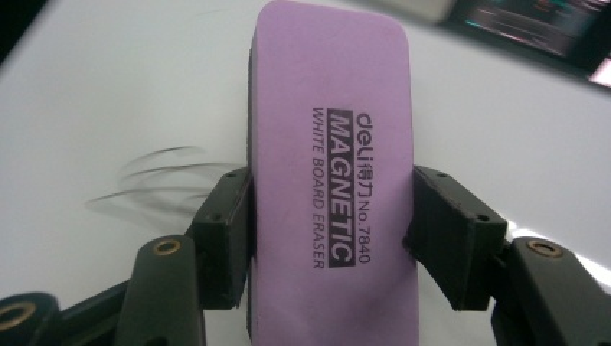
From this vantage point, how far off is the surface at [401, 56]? 9.3 cm, roughly.
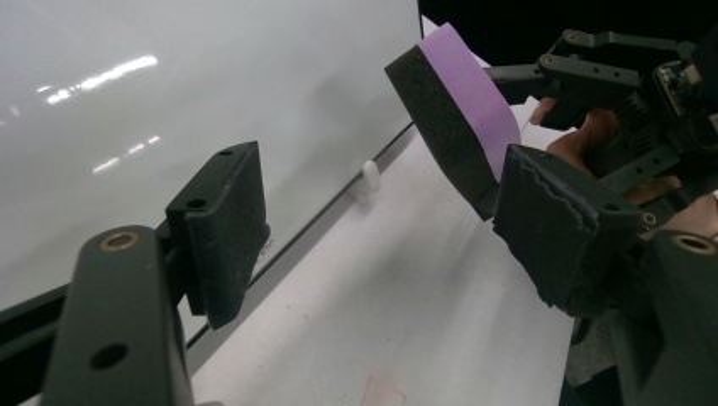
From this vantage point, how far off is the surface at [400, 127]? 27.8 cm, roughly.
